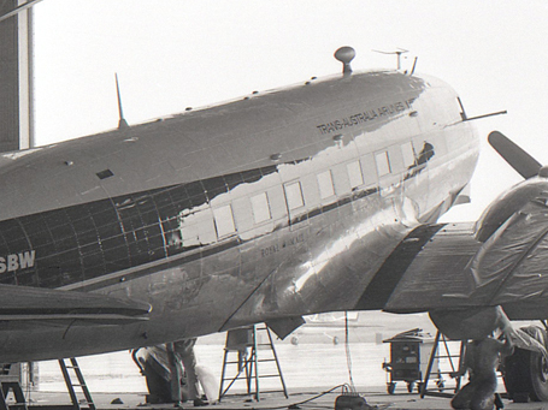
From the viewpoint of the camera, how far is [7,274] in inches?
490

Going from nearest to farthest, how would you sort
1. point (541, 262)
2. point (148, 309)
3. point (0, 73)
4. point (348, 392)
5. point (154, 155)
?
point (148, 309) < point (154, 155) < point (541, 262) < point (348, 392) < point (0, 73)

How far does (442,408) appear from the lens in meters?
19.3

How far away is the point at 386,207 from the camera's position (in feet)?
61.5

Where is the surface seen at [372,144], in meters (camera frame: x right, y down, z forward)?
(1.46, -0.89, 18.37)

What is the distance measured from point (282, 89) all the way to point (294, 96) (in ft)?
1.27

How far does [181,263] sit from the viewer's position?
14.4 metres

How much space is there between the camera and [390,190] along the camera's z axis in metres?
18.9

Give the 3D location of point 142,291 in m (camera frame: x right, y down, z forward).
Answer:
(-1.51, 1.00, 13.87)

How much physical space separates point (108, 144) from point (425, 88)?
24.8 feet

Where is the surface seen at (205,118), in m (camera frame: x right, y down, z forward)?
(-0.89, -1.12, 15.81)

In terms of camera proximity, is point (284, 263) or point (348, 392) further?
point (348, 392)

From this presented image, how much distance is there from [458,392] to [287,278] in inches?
149

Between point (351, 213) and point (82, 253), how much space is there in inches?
220

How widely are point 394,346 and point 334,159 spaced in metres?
8.72

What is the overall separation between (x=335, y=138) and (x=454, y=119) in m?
4.30

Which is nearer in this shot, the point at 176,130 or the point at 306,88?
the point at 176,130

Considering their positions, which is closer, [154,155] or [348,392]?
[154,155]

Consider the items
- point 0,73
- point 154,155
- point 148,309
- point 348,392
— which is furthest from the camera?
point 0,73

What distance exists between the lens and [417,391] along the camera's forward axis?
2376cm

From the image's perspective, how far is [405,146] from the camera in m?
19.3

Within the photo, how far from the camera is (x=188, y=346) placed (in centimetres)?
2257

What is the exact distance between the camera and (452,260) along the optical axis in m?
18.5
